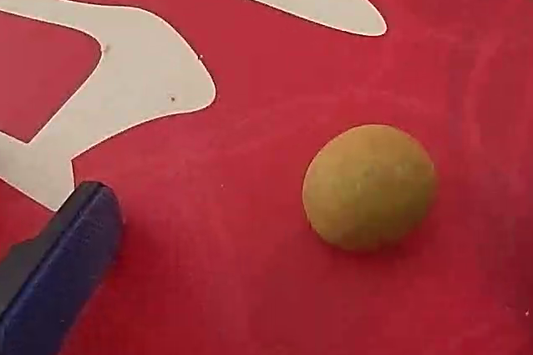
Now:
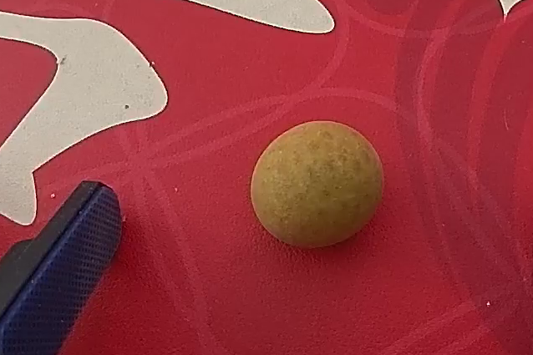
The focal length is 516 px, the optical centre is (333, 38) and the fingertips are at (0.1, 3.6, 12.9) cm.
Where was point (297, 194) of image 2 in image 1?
[352, 197]
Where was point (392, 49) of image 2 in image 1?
[443, 56]
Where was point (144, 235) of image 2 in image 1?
[184, 231]
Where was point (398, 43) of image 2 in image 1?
[449, 49]
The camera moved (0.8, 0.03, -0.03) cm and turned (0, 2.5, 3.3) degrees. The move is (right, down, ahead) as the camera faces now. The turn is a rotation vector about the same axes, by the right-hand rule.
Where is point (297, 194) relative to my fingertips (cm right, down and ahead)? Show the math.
Same point in image 1: (352, 197)
Lens distortion: small
Without the rotation = (352, 197) rotated by (0, -2.5, -3.3) degrees = (339, 196)
Disparity in x = 339 - 297 = 42 px
Pixels from centre = 339 - 333 = 6 px
Depth = (focal length · move right - pixels from centre · move ahead) / disparity = (516 · 0.8 - 6 · (-0.03)) / 42 = (412.8 - (-0.18)) / 42 = 412.98 / 42 = 9.8 cm
Right of the camera = (x - centre x) · depth / focal length = (297 - 333) · 9.8 / 516 = -0.7 cm
Down from the camera = (y - centre y) · depth / focal length = (194 - 38) · 9.8 / 516 = 3.0 cm
Offset = (right, down, depth) - fingertips = (-0.7, 3.0, 9.8) - (0.1, 3.6, 12.9) = (-0.8, -0.6, -3.1) cm
Between the fingers? maybe
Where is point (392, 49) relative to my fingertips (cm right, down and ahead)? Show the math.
Same point in image 1: (443, 56)
Lens distortion: small
Without the rotation = (443, 56) rotated by (0, -2.5, -3.3) degrees = (421, 50)
Disparity in x = 421 - 392 = 29 px
Pixels from centre = 421 - 333 = 88 px
Depth = (focal length · move right - pixels from centre · move ahead) / disparity = (516 · 0.8 - 88 · (-0.03)) / 29 = (412.8 - (-2.64)) / 29 = 415.44 / 29 = 14.3 cm
Right of the camera = (x - centre x) · depth / focal length = (392 - 333) · 14.3 / 516 = 1.6 cm
Down from the camera = (y - centre y) · depth / focal length = (49 - 38) · 14.3 / 516 = 0.3 cm
Offset = (right, down, depth) - fingertips = (1.6, 0.3, 14.3) - (0.1, 3.6, 12.9) = (1.5, -3.3, 1.4) cm
Between the fingers? no
